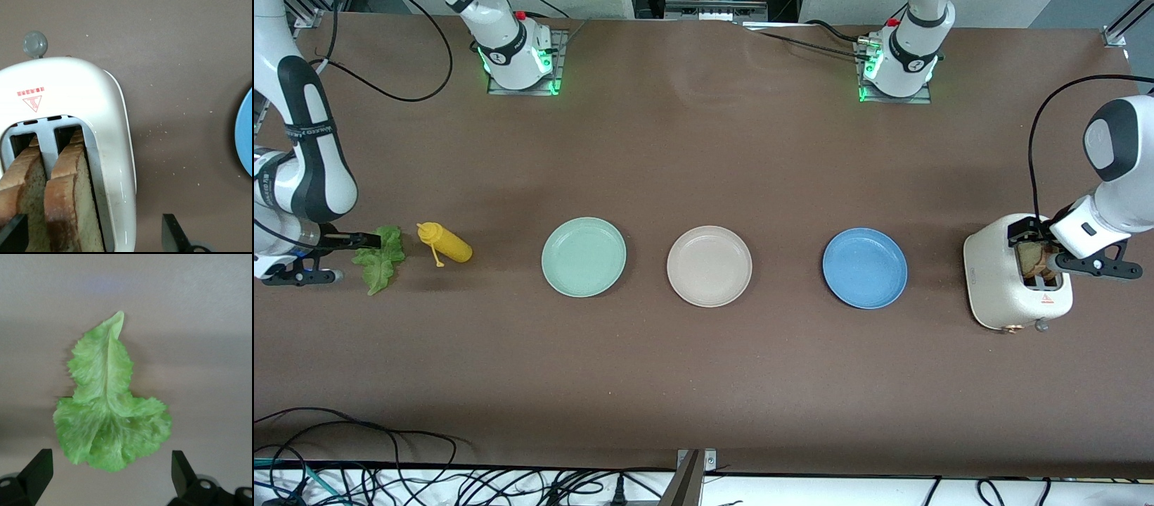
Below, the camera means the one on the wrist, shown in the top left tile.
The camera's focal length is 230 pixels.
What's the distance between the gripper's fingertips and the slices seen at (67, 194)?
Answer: Roughly 4 centimeters
